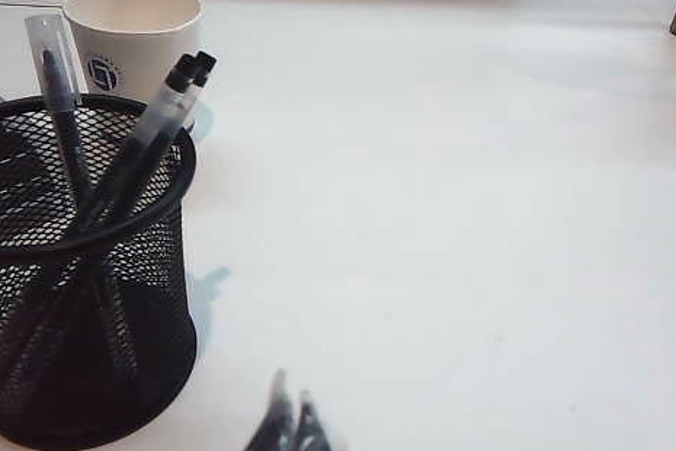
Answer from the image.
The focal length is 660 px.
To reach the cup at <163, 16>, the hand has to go left.
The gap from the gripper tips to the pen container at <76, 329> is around 137 mm.
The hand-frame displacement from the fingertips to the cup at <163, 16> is 110 mm left, 52 mm down and 310 mm forward.
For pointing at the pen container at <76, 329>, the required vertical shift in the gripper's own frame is down.
